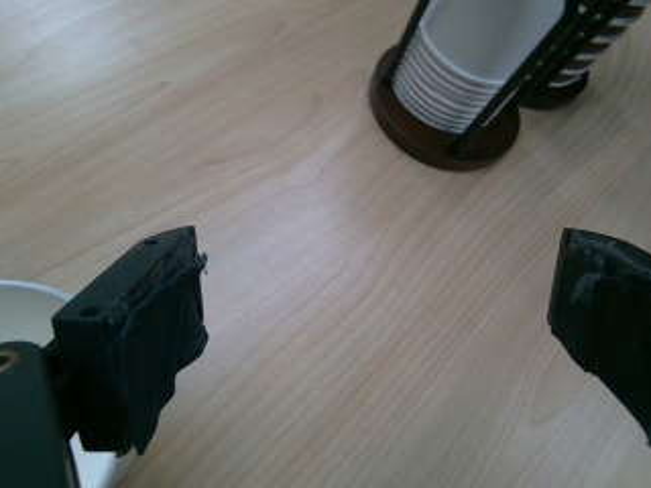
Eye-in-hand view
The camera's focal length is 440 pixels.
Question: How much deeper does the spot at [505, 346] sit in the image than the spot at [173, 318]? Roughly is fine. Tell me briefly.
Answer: Estimated 0.16 m.

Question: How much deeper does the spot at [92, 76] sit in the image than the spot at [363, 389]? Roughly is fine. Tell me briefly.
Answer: Estimated 0.04 m.

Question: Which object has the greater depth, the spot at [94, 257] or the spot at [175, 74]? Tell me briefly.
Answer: the spot at [175, 74]

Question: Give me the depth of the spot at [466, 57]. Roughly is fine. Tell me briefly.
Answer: 0.23 m from the camera.

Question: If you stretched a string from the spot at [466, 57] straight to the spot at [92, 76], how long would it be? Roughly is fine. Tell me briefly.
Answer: About 0.21 m, straight-line.

